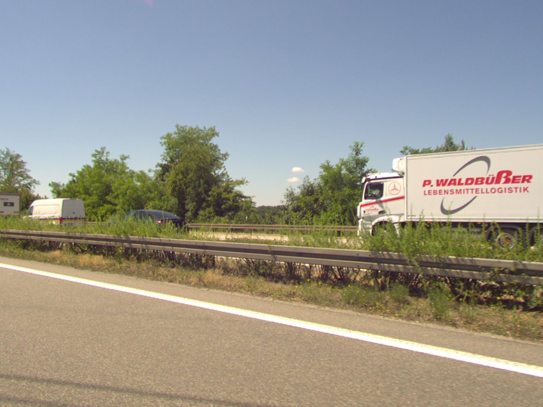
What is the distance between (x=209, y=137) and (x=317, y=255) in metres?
43.6

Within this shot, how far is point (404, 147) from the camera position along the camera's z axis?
31.9 metres

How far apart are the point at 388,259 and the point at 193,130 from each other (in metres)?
45.9

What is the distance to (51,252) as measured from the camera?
48.9 ft

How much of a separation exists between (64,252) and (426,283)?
34.2 feet

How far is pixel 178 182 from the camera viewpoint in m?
43.3

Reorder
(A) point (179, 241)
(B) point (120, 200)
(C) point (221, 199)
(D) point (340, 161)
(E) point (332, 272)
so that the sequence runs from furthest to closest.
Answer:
(B) point (120, 200)
(C) point (221, 199)
(D) point (340, 161)
(A) point (179, 241)
(E) point (332, 272)

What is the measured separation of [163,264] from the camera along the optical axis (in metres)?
10.6

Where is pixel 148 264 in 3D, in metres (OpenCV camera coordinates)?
(-3.12, 1.50, 11.11)

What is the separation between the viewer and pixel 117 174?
5386 centimetres

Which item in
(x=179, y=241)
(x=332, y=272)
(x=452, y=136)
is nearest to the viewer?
(x=332, y=272)

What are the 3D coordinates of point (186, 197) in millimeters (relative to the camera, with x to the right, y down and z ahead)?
(-8332, -604, 43106)

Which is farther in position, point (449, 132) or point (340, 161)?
point (340, 161)

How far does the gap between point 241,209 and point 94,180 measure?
71.0ft

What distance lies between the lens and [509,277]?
252 inches

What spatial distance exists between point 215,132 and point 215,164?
3.62 meters

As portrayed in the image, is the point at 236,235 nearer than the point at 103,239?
Yes

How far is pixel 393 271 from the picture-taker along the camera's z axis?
24.6 feet

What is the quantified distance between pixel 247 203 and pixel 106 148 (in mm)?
24611

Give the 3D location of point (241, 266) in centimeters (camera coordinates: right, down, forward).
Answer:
(-71, 141, 1029)

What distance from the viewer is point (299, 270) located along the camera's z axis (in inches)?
356

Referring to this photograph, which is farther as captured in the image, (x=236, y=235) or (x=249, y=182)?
(x=249, y=182)

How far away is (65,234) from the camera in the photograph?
1368 cm
